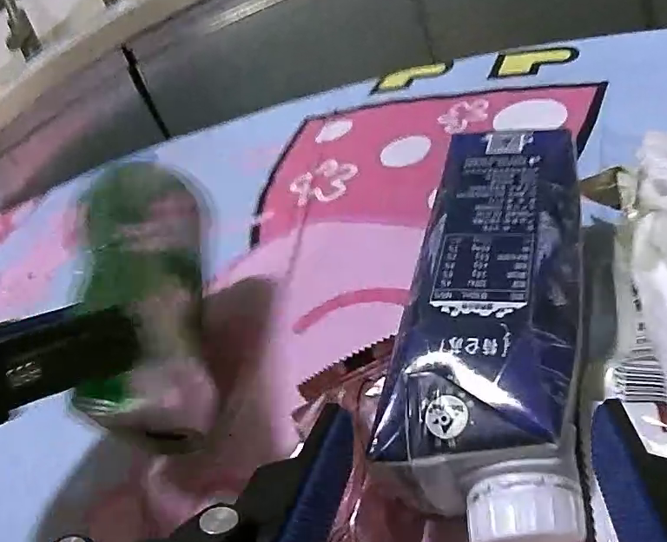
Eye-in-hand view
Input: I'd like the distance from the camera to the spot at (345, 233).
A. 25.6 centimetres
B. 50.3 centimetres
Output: A
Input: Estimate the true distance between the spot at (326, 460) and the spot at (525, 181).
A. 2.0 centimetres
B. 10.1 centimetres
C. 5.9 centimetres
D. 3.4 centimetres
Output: B
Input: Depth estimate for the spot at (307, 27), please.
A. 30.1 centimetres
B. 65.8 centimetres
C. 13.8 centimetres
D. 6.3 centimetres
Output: B
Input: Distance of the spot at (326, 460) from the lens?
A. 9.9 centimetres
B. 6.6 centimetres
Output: A
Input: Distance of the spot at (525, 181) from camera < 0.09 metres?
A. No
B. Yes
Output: A
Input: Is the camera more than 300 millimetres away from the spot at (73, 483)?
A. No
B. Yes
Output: A
